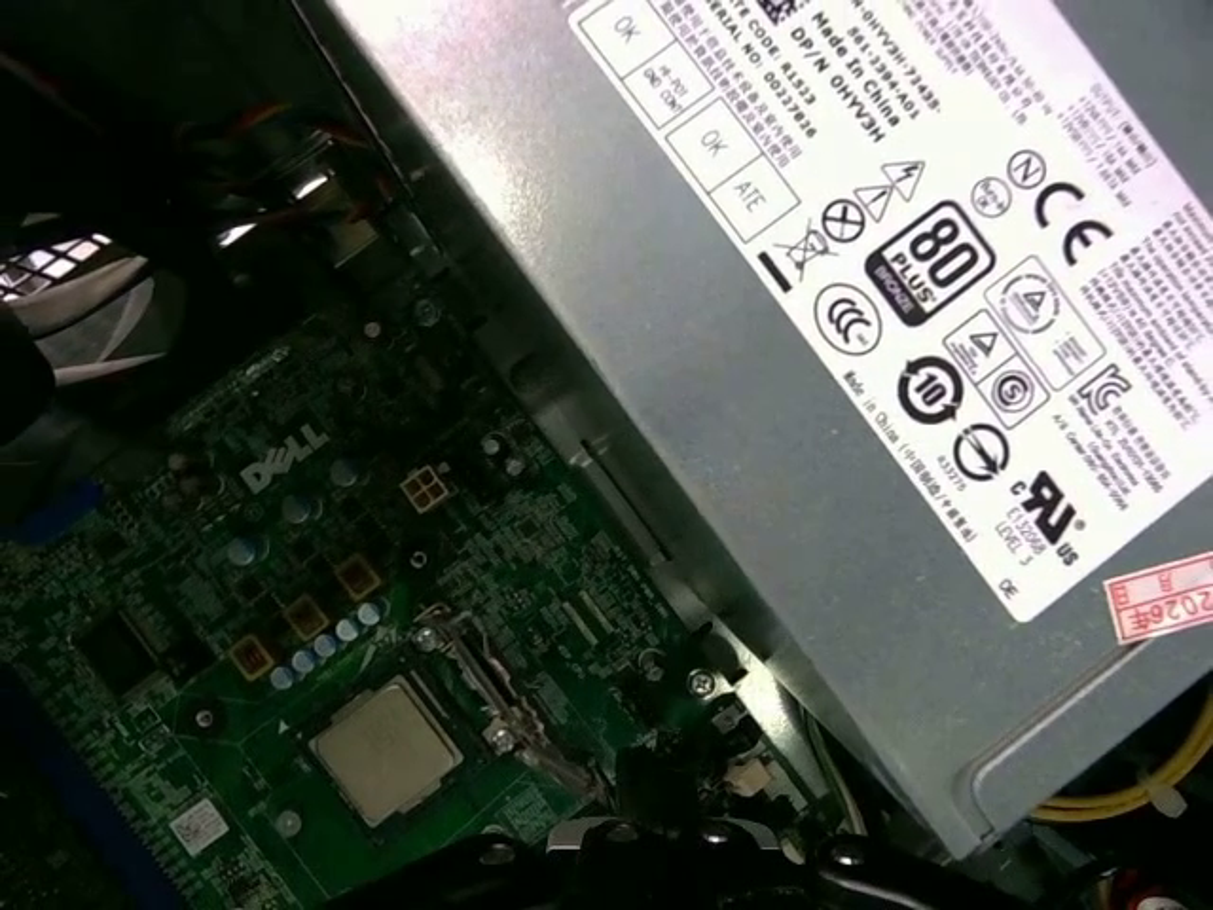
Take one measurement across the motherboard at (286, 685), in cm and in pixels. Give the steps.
Physical size: about 16.0 cm
Edges: (117, 807), (576, 478)
Size in the image = sqrt((576 - 117)^2 + (807 - 478)^2) = 565 px
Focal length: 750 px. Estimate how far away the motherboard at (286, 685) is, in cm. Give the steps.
Distance = focal length * physical size / size in the image = 750 * 16.0 / 565 = 21.2 cm
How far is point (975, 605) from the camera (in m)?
0.077
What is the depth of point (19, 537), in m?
0.209
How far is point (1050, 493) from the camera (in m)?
0.077
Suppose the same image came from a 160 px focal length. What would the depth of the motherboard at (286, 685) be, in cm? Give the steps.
Distance = focal length * physical size / size in the image = 160 * 16.0 / 565 = 4.5 cm
